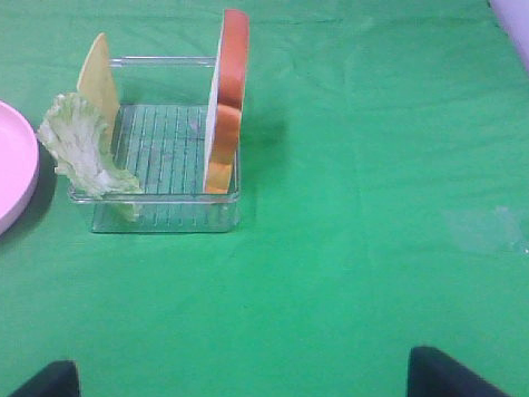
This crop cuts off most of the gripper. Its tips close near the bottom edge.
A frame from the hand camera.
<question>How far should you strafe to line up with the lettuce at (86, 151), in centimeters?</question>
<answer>11.1 cm to the left to line up with the lettuce at (86, 151).</answer>
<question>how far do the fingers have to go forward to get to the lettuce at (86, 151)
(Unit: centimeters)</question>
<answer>33.7 cm.</answer>
